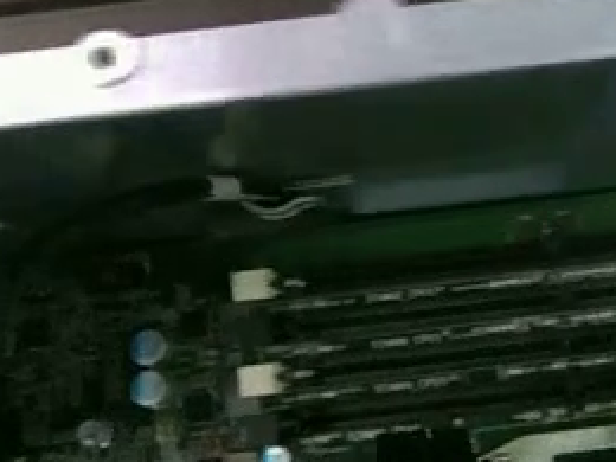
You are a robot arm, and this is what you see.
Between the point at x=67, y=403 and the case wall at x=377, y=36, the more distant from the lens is the point at x=67, y=403.
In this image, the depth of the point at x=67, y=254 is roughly 226 mm.
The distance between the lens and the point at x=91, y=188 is 169 mm.
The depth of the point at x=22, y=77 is 81 mm.
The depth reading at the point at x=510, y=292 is 220 mm.
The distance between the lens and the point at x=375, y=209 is 225 mm.
